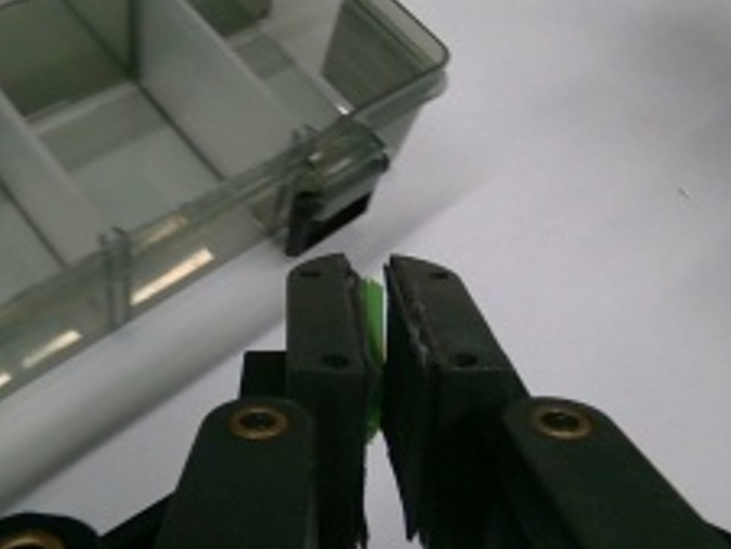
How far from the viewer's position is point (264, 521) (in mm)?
58

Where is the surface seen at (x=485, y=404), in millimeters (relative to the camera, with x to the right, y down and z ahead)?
(14, 15, 81)

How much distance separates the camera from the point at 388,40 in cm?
19.1

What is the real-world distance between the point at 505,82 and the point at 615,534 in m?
0.21

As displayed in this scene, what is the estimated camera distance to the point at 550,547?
0.06m

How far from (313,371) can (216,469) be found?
0.02 metres

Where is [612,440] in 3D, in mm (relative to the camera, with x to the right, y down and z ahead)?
(25, 17, 72)

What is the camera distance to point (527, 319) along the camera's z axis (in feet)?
0.66

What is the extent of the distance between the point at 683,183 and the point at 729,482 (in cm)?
10.2

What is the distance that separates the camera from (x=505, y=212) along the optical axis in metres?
0.22

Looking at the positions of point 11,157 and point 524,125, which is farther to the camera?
point 524,125

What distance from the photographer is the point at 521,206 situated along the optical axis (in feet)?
0.72

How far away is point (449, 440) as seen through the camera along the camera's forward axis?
0.265 feet

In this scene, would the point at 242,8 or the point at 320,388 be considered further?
the point at 242,8

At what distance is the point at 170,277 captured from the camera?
0.529 ft

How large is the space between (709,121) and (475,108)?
93 mm

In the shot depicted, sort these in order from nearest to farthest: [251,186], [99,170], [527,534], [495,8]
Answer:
1. [527,534]
2. [251,186]
3. [99,170]
4. [495,8]
